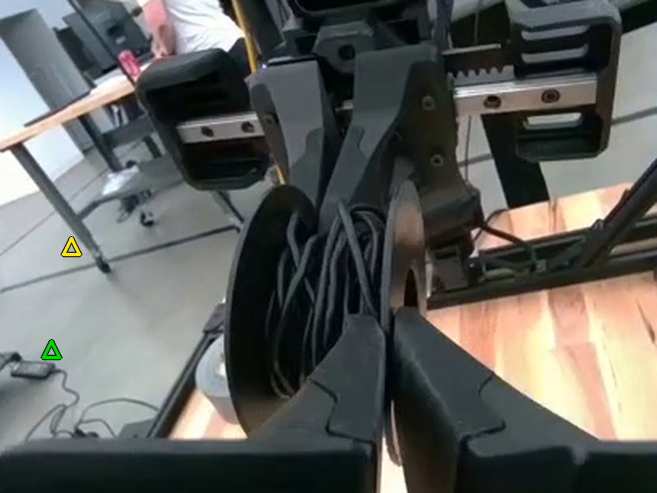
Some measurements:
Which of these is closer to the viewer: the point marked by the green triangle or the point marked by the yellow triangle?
the point marked by the green triangle

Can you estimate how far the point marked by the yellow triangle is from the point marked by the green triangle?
136.4 centimetres

